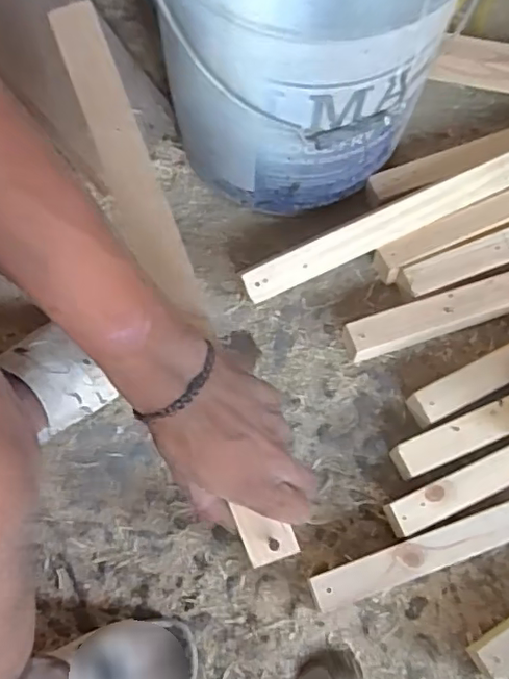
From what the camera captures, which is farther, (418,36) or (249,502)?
(418,36)

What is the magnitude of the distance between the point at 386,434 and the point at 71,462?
0.34 metres

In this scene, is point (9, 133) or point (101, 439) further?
point (101, 439)

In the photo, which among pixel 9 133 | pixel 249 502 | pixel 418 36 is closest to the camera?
pixel 9 133

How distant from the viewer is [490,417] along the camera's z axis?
2.038ft

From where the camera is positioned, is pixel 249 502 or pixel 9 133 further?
pixel 249 502

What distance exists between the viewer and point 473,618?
0.58 m

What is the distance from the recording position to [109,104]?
1.581 feet

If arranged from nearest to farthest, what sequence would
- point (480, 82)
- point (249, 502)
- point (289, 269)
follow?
point (249, 502) → point (289, 269) → point (480, 82)

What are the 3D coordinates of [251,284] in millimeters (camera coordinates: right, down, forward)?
(-3, -55, 676)

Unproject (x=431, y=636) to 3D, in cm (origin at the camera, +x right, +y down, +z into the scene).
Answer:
(17.5, 29.5, 56.4)

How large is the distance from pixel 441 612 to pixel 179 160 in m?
0.59

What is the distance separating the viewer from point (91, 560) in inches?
23.27

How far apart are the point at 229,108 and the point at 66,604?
501 mm

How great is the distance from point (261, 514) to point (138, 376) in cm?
12.9

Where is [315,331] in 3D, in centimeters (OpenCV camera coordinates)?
(6.9, -0.4, 69.1)

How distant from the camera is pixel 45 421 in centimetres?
60.5

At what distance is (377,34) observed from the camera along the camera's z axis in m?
0.51

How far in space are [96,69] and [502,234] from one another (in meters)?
0.46

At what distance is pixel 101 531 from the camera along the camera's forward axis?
603mm

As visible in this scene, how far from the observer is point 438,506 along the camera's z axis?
580 mm

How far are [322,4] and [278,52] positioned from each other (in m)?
0.06

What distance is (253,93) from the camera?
570 mm
